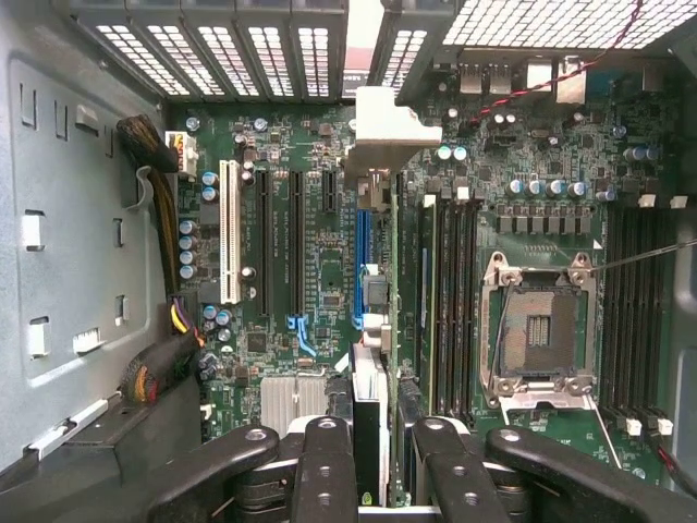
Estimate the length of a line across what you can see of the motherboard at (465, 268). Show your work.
Actual size ≈ 31.6 cm
Edge pixels: (180, 254), (669, 279)
Size in pixels = sqrt((669 - 180)^2 + (279 - 254)^2) = 490 px
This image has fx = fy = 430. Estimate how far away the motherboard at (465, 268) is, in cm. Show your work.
Distance = focal length * actual size / size in pixels = 430 * 31.6 / 490 = 27.7 cm
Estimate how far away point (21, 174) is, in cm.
14.4
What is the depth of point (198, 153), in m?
0.27
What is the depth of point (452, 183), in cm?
26.7
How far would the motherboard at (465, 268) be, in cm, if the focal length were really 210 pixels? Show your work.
Distance = focal length * actual size / size in pixels = 210 * 31.6 / 490 = 13.5 cm
